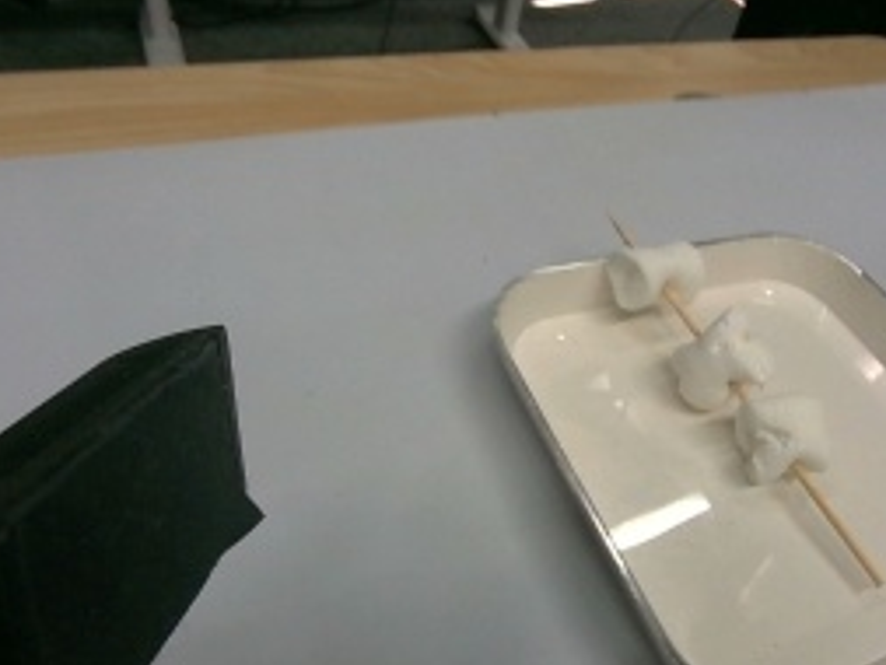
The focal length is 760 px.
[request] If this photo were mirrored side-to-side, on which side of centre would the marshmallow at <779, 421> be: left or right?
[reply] left
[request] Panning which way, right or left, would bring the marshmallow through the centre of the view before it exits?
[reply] right
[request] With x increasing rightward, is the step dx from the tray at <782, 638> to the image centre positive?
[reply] no
